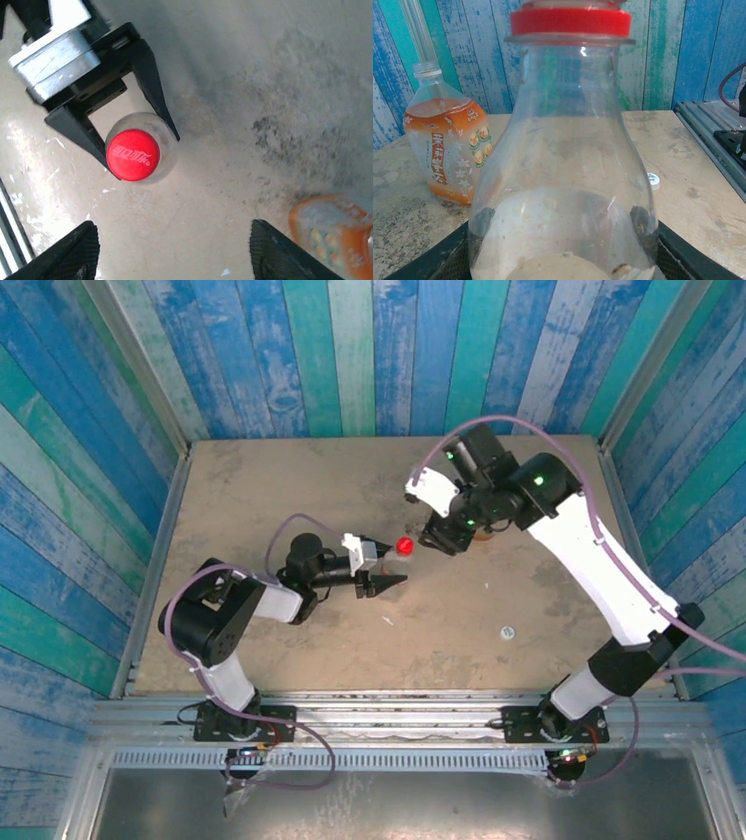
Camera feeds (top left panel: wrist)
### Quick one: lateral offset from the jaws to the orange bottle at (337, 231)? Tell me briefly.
Approximately 0.178 meters right.

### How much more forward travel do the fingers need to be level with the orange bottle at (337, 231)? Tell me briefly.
0.134 meters forward.

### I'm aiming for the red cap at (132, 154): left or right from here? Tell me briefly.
For the red cap at (132, 154), it's left.

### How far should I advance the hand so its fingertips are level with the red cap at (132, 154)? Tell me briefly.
It's 0.057 meters.

